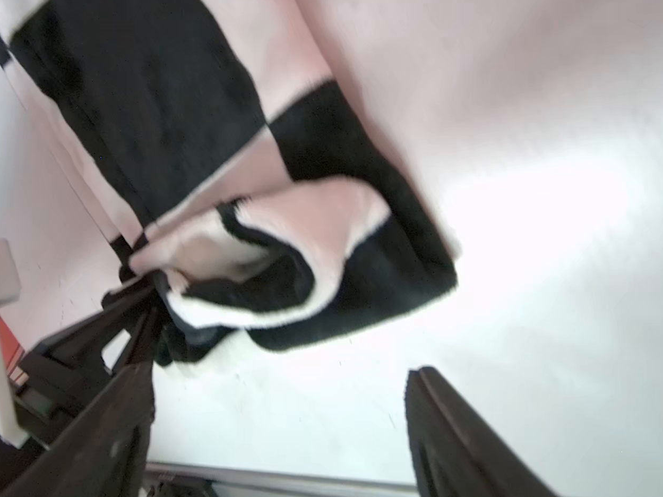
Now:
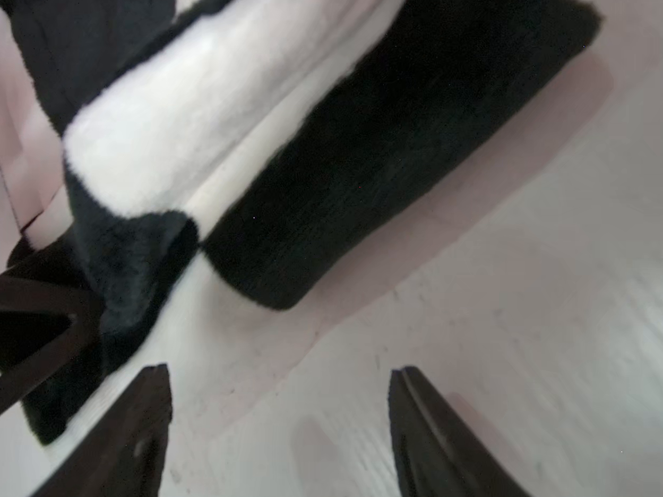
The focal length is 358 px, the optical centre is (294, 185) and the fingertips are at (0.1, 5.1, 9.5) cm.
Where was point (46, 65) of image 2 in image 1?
[99, 147]
